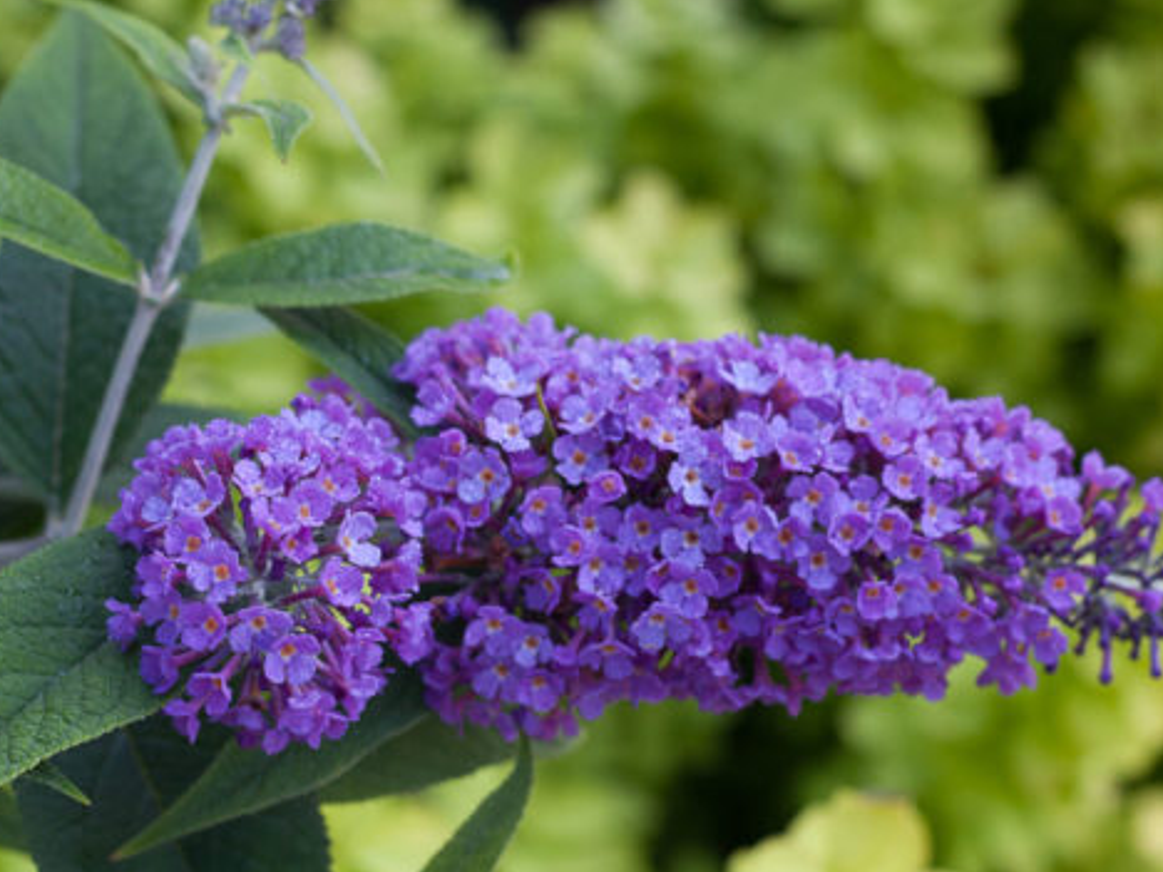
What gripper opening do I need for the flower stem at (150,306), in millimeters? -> approximately 3 millimeters
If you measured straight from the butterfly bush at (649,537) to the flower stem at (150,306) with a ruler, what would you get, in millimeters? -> approximately 75 millimeters
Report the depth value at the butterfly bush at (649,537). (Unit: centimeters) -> approximately 31.2 centimeters
